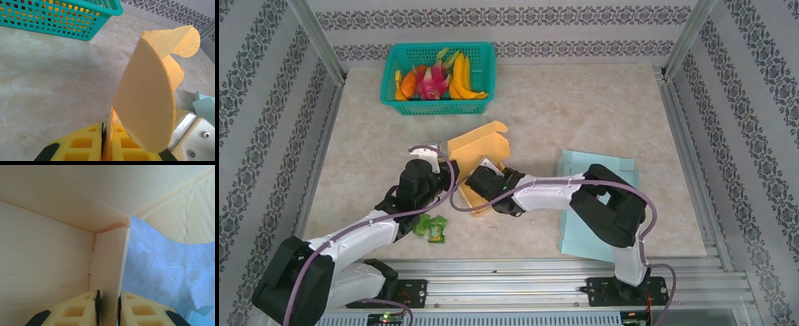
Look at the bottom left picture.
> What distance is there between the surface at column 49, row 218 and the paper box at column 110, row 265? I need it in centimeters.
approx. 5.7 centimeters
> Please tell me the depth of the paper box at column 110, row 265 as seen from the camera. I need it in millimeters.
approx. 90 millimeters
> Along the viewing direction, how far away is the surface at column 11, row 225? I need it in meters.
approx. 0.083 meters
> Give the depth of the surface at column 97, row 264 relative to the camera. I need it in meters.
approx. 0.108 meters
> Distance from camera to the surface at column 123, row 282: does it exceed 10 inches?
no
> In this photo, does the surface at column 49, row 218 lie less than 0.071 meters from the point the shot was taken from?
no
